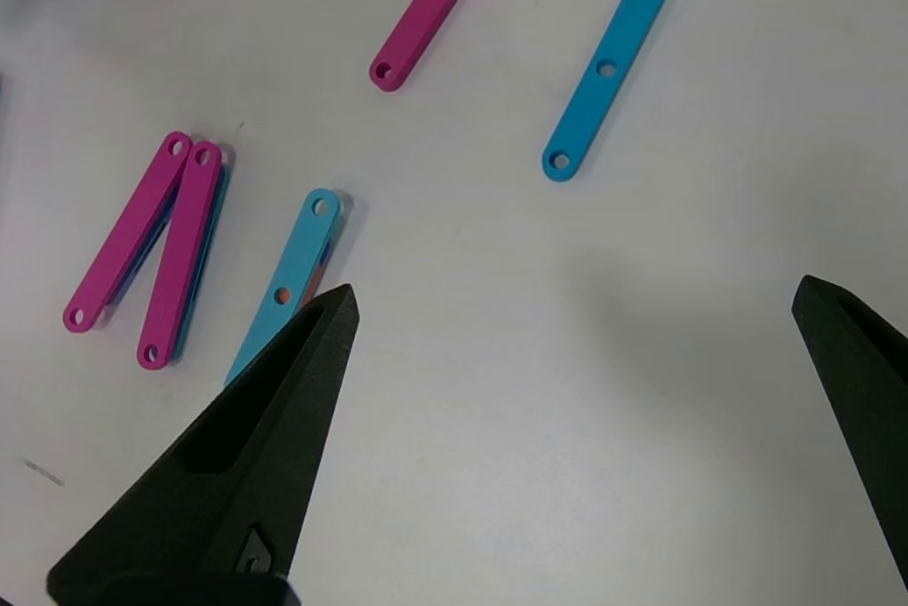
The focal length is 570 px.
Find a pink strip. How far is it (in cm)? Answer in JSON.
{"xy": [136, 222], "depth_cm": 31.9}
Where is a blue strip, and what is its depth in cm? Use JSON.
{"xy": [592, 84], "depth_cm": 27.5}
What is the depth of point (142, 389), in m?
0.32
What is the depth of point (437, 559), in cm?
27.1
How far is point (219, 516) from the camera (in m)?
0.07
